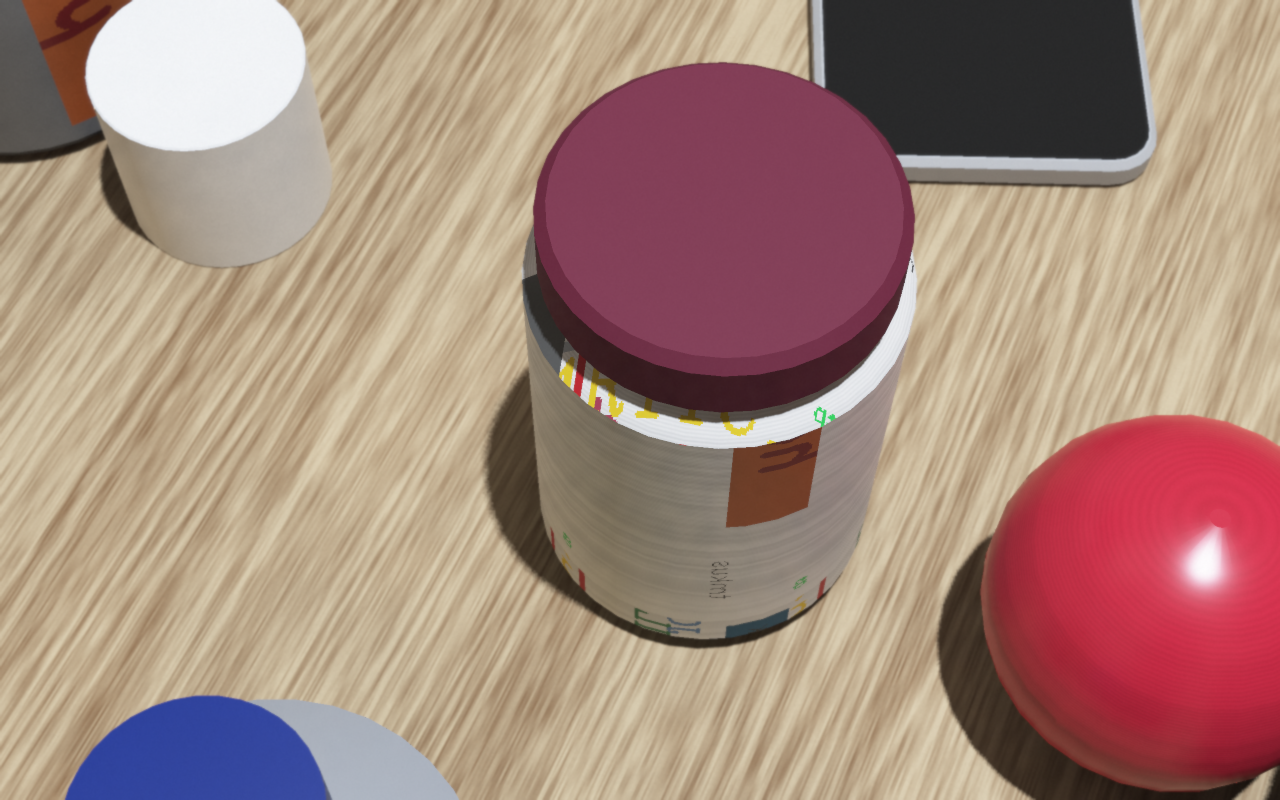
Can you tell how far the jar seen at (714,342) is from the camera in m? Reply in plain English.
Around 0.291 metres.
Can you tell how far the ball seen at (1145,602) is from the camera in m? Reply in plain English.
Around 0.316 metres.
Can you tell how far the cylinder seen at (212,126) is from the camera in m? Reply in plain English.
Around 0.387 metres.
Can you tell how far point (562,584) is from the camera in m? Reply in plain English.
Around 0.384 metres.
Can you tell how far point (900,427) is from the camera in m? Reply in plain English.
Around 0.402 metres.
